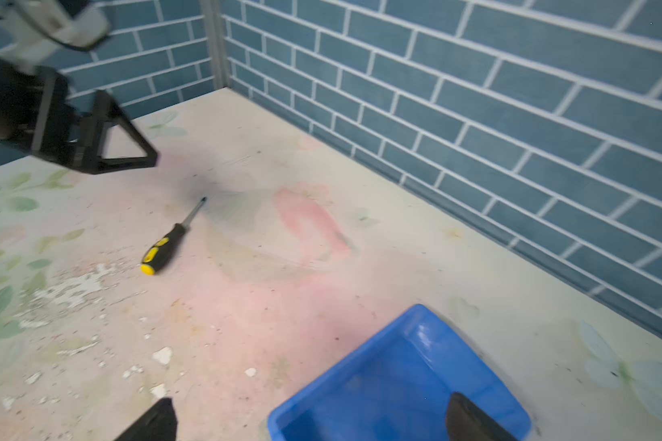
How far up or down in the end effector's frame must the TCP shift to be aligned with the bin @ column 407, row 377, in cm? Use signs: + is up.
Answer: -17.3
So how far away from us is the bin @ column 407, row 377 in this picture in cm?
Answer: 31.1
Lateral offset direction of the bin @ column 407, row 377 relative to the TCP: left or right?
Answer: right
